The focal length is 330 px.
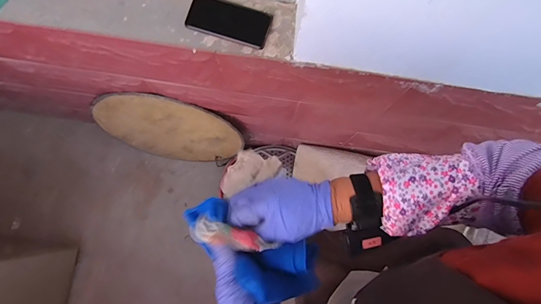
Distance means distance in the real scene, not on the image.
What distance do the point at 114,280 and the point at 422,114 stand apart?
126.9 centimetres

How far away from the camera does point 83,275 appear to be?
1309mm

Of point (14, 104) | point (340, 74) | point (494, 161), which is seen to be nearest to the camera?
point (494, 161)

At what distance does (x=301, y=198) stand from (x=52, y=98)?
1.12 m

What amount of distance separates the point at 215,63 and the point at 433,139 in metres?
0.69

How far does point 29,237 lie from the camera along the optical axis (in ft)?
4.49

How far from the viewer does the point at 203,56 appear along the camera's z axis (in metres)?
0.65

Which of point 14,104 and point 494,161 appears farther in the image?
point 14,104

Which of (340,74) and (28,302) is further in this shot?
(28,302)

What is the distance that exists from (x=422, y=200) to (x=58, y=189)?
1516 millimetres

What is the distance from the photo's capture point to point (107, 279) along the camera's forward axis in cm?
130.7

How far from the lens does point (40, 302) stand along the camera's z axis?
1.21m

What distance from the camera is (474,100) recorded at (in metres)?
0.66

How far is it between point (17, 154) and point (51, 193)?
207 mm

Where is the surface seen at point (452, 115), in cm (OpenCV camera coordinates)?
(41.2, -8.3, 74.5)

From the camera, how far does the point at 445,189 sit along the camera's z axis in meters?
0.35

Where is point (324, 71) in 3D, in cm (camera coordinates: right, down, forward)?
(10.6, -15.8, 64.3)

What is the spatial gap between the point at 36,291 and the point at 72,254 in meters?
0.17

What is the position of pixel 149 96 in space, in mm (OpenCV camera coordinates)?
(-336, -156, 918)

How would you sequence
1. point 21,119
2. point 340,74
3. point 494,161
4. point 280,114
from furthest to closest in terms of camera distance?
1. point 21,119
2. point 280,114
3. point 340,74
4. point 494,161

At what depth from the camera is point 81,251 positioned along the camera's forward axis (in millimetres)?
1334

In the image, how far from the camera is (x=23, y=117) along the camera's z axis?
135.8 centimetres

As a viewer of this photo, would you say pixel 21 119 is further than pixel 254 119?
Yes
